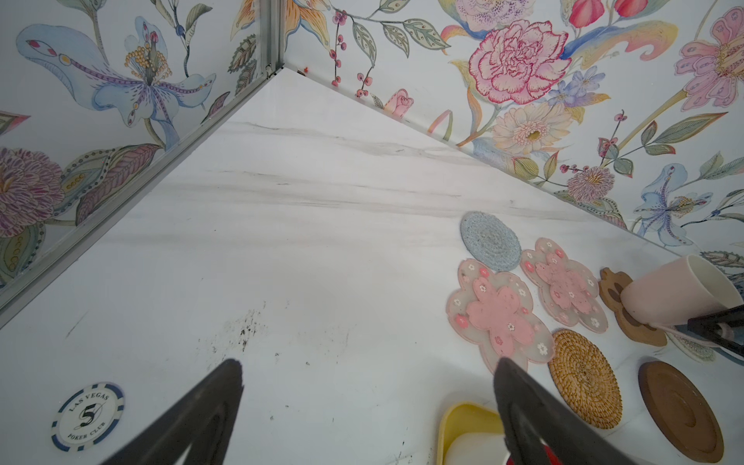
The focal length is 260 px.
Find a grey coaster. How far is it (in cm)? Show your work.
Location: (492, 243)
Edge pixels: (462, 219), (518, 264)
Size in pixels = √((518 - 462)² + (264 - 219)²) = 72 px
Real size ≈ 11.0 cm
Depth = focal length × real size / size in pixels = 260 × 11.0 / 72 = 39.7 cm
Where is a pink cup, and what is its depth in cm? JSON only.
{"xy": [675, 281], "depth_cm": 36.9}
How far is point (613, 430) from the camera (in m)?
0.318
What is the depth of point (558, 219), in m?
0.522
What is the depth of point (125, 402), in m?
0.209
